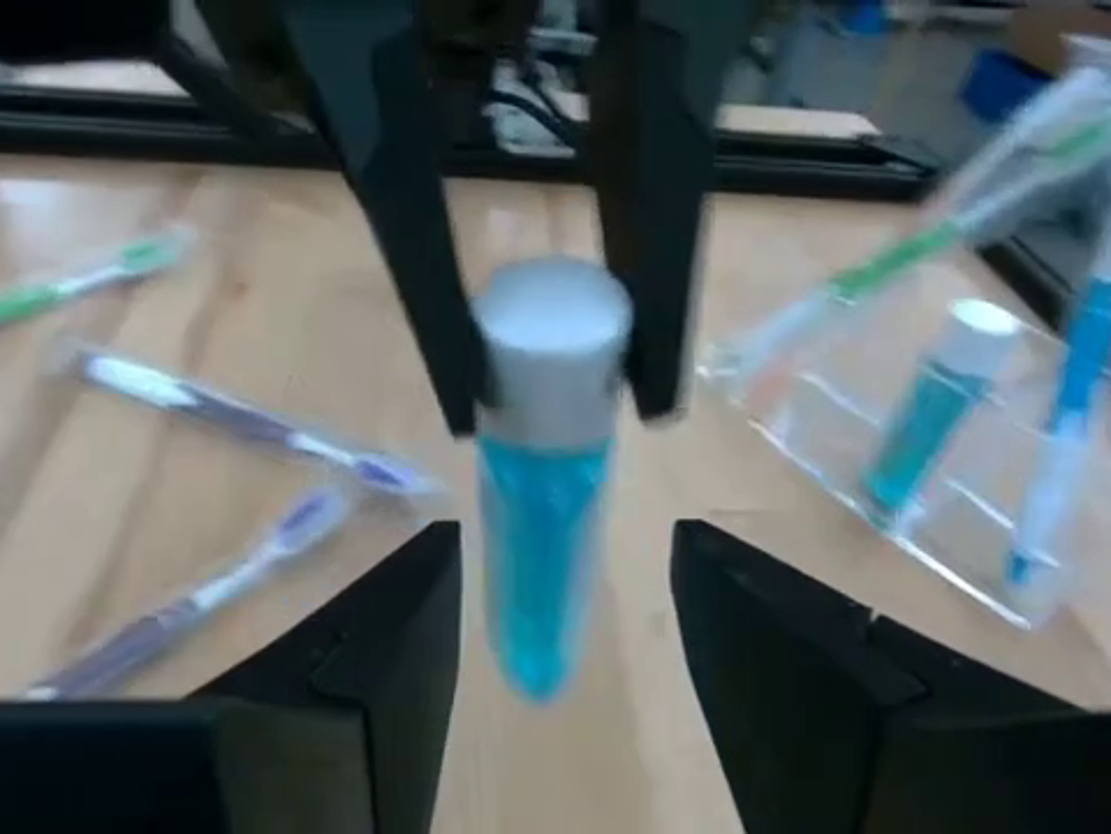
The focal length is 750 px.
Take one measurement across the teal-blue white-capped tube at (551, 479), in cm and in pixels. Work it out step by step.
Physical size ≈ 1.9 cm
Opposite edges: (480, 479), (605, 479)
Size in pixels = 605 − 480 = 125 px
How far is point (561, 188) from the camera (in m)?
0.532
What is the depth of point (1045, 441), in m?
0.289
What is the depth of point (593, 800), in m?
0.230
